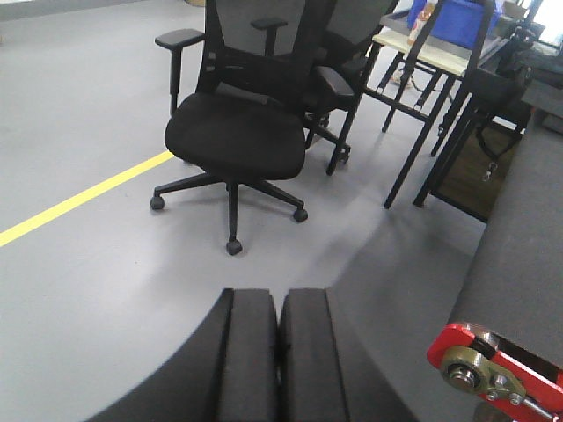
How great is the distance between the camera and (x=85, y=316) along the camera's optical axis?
134.6 cm

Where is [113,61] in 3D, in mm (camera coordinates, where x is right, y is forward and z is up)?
(-1044, 2865, 867)

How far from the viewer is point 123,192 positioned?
182.2cm

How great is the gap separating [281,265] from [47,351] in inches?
32.25

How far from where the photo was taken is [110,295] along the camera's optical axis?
1417mm

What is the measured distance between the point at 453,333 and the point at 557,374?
116 millimetres

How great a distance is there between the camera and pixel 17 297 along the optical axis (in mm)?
1345

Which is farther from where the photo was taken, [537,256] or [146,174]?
[146,174]

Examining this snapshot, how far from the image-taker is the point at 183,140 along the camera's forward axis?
141.0cm

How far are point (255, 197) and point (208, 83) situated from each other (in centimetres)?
55.4

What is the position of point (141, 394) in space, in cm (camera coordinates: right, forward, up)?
(-2.2, 7.3, -3.4)

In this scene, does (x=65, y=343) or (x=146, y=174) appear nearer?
(x=65, y=343)

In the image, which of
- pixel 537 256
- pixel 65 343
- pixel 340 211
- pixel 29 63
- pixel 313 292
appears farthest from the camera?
pixel 29 63

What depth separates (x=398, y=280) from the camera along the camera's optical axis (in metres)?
1.782

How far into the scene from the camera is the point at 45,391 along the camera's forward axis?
1153 millimetres

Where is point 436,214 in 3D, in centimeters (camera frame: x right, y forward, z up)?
(84.4, 222.0, -11.1)

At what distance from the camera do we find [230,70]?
1.624m

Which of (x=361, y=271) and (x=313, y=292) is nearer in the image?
(x=313, y=292)

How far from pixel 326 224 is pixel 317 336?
1.865 m

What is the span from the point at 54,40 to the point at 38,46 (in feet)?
0.472

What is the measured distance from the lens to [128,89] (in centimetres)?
258.3

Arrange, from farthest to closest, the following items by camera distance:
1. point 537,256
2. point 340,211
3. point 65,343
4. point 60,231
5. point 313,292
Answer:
point 340,211 > point 60,231 > point 65,343 > point 537,256 > point 313,292

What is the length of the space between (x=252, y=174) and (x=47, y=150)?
111.0cm
